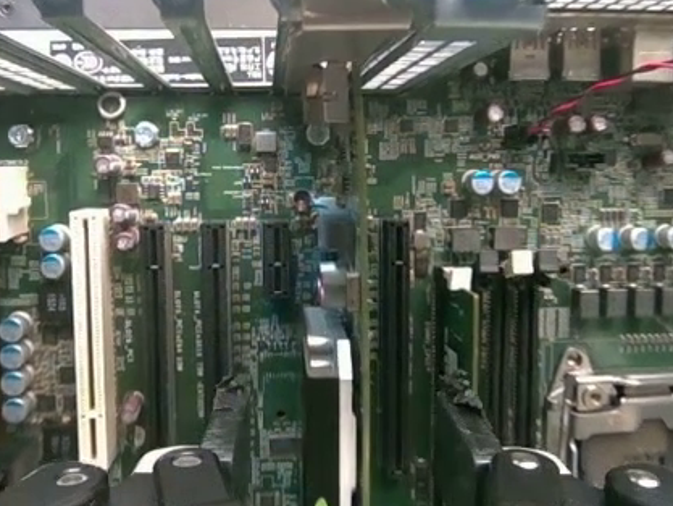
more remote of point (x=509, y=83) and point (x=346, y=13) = Point (x=509, y=83)
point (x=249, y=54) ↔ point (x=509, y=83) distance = 9.1 cm
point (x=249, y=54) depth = 21.3 cm
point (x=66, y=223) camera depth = 21.3 cm
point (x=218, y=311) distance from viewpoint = 21.9 cm
